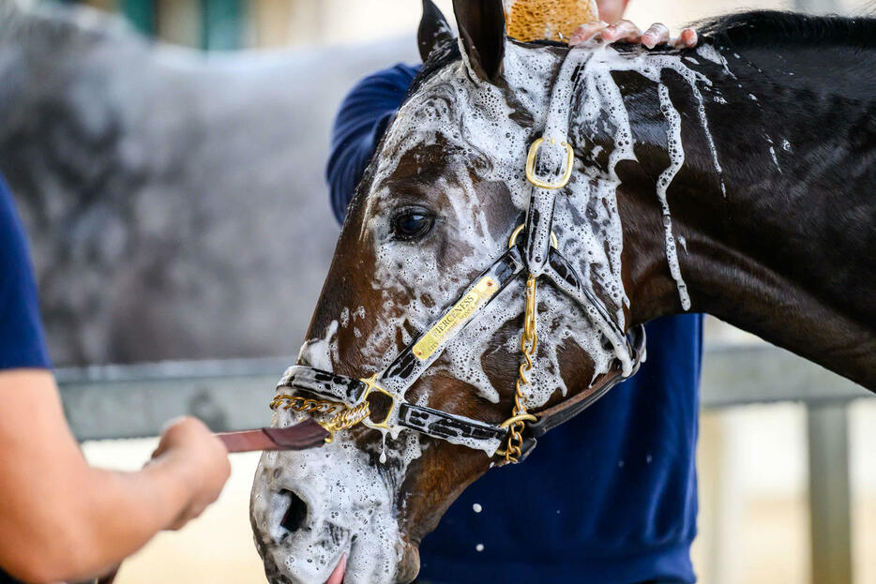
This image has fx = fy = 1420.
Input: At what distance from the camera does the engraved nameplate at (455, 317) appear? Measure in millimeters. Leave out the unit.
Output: 1482
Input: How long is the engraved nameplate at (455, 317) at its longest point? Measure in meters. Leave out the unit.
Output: 0.114
